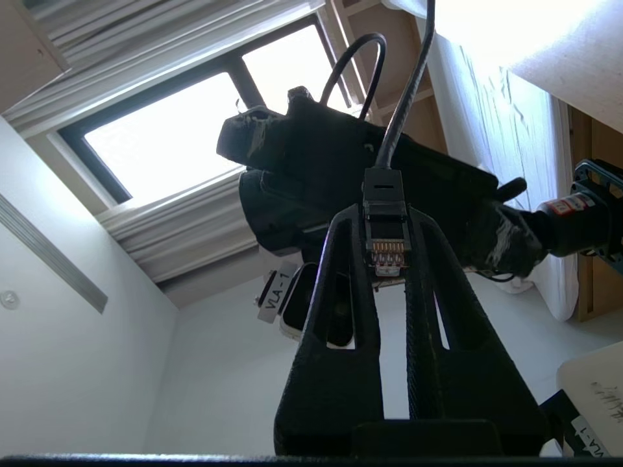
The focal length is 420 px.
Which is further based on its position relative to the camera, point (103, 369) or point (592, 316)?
point (103, 369)

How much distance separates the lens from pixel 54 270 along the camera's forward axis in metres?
2.127

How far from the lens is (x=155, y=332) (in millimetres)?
2675

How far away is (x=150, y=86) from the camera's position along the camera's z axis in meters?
2.269

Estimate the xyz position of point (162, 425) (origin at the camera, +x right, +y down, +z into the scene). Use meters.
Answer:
(-0.773, 1.004, 2.259)

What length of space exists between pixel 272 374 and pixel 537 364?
1.304 m

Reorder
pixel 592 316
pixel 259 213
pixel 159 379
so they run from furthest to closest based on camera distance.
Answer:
pixel 159 379, pixel 592 316, pixel 259 213

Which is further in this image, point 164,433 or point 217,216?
point 217,216

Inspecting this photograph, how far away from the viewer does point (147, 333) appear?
2.601m

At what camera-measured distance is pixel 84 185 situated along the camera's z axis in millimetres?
2550

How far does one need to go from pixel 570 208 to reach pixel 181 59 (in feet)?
6.790

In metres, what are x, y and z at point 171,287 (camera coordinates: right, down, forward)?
(-0.954, 0.369, 2.979)

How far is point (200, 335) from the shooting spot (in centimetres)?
275.0

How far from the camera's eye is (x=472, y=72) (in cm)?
170.7

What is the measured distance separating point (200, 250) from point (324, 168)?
8.940ft

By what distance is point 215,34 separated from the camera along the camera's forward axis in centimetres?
210.3

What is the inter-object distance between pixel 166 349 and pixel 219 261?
64.0cm

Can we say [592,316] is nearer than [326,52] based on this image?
Yes

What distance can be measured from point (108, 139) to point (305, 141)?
2689 mm

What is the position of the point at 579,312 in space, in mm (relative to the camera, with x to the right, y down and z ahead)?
(1162, 341, 1716)

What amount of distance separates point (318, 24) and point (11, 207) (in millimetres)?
1759

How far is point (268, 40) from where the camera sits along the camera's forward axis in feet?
7.627

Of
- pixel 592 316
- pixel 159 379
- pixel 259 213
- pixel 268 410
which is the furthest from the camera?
pixel 159 379
